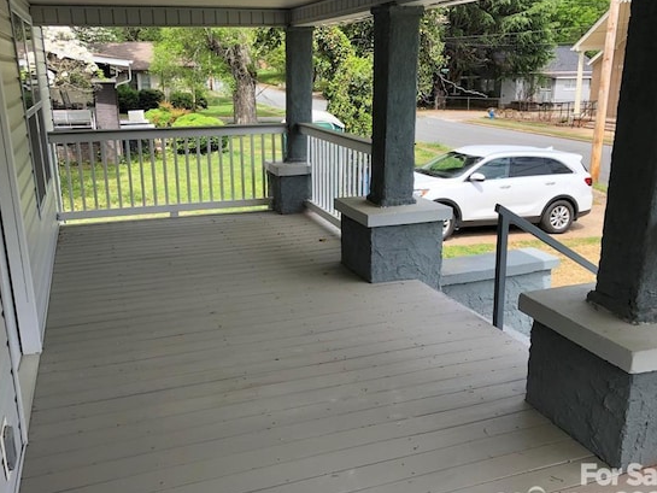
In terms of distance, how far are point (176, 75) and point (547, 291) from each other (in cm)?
1729

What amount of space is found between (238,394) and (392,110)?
2356 mm

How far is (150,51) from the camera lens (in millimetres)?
23063

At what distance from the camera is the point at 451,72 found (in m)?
24.5

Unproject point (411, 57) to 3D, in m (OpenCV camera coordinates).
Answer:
(0.59, -1.33, 4.24)

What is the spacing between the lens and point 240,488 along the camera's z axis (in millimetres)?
2240

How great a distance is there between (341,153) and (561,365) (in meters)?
3.48

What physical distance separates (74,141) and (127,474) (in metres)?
4.38

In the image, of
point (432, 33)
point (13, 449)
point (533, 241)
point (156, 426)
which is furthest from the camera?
point (432, 33)

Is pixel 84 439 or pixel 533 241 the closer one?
pixel 84 439

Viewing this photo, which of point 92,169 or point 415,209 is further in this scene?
point 92,169

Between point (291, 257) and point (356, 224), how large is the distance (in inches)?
31.1

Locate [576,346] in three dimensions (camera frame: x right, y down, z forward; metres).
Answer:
(1.00, 0.40, 2.44)

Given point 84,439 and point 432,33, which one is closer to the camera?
point 84,439

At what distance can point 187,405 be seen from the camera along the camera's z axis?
2.81 meters

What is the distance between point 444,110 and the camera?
27267 mm

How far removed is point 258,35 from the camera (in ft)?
44.1

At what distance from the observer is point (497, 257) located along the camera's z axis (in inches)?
154

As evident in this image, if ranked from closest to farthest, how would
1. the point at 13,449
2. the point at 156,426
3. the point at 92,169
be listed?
the point at 13,449 → the point at 156,426 → the point at 92,169

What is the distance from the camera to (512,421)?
8.76 ft

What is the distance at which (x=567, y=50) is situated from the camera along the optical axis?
26.6 metres

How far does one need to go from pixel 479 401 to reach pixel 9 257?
8.02ft

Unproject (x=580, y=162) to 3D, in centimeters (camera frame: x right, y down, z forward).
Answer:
(357, -120, 857)
